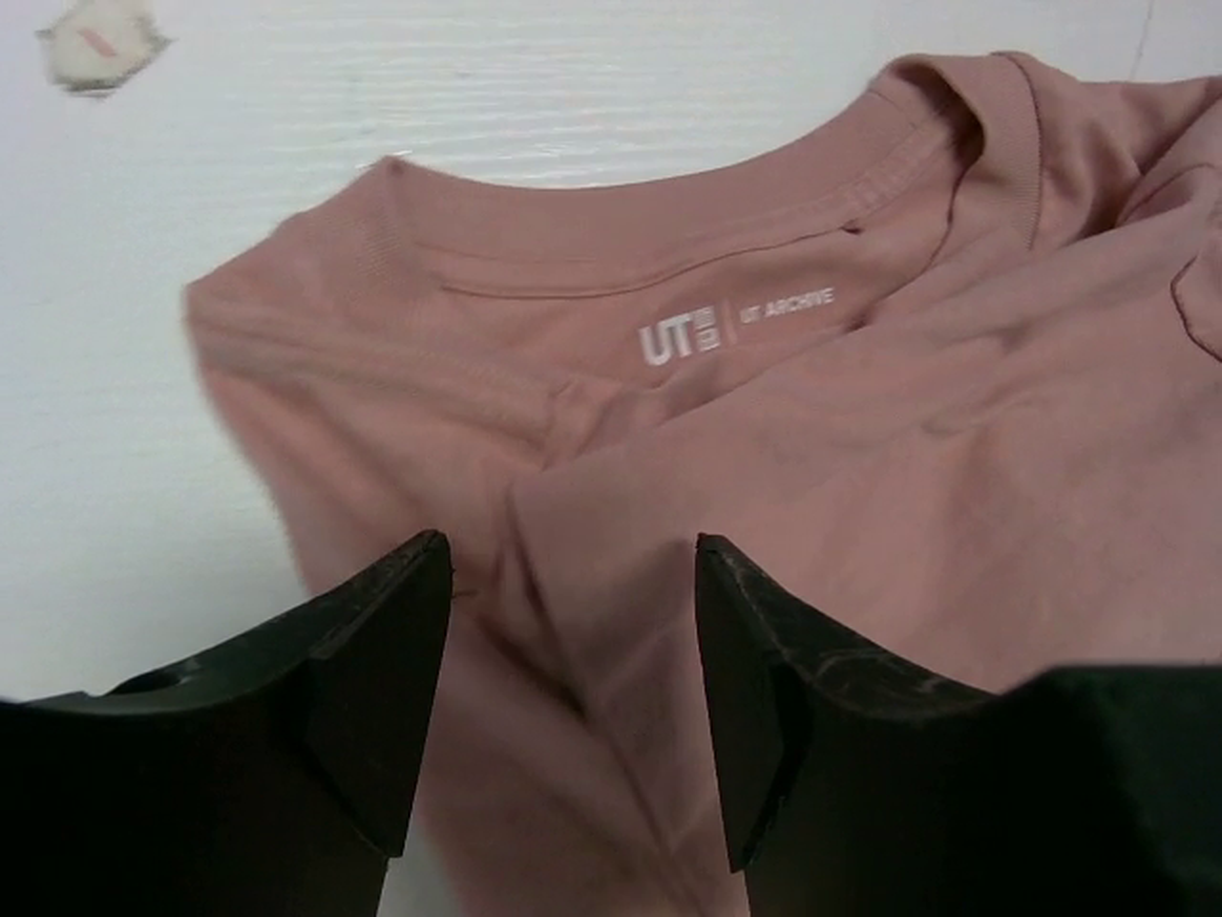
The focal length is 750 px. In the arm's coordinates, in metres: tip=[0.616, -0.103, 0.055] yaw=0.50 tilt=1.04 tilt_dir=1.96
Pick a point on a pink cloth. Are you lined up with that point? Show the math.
Pink cloth: pixel (902, 352)
Spot straight below the gripper: (562, 551)
Gap right in the picture ≈ 0.080 m
Gap up in the picture ≈ 0.048 m
Picture right, in the arm's axes = (cos(yaw), sin(yaw)) = (cos(0.50), sin(0.50)) = (0.878, 0.479)
Picture up, in the arm's axes = (-sin(yaw), cos(yaw)) = (-0.479, 0.878)
Move = gap right · picture right + gap up · picture up = 0.080 · (0.878, 0.479) + 0.048 · (-0.479, 0.878) = (0.047, 0.080) m
Goal = tip + move = (0.616, -0.103) + (0.047, 0.080) = (0.663, -0.023) m
Distance to move = √(0.047² + 0.080²) = 0.093 m
Lined up (within 0.02 m)? 0.093 ≥ 0.02, so no
